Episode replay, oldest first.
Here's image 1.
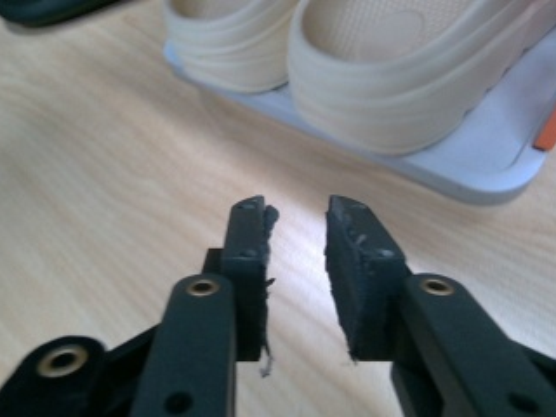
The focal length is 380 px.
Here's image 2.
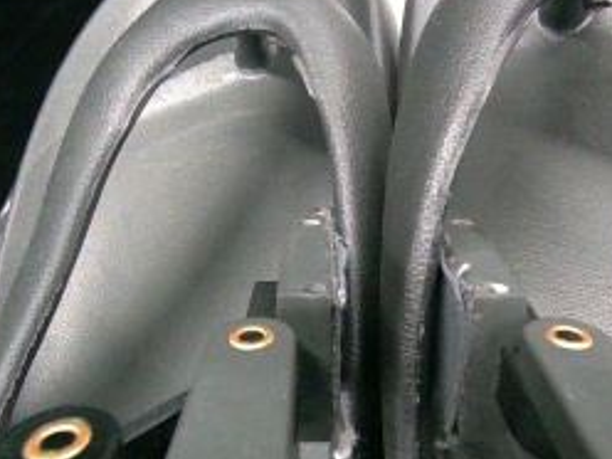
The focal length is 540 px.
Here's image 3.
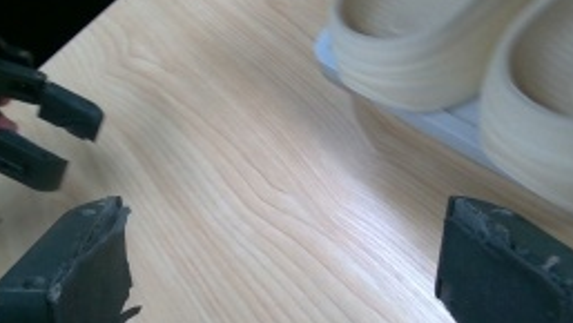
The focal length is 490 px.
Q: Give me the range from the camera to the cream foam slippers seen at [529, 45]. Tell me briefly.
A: Somewhere near 20.6 cm.
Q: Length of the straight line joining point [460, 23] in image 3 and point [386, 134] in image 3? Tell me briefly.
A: Close to 7.3 cm.
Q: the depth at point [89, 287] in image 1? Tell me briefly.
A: Maybe 20.2 cm.
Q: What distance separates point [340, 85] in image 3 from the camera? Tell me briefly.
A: That's 30.2 cm.
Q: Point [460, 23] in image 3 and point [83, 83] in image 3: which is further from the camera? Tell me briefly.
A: point [83, 83] in image 3
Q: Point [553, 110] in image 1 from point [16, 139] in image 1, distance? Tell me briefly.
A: About 33.8 cm apart.
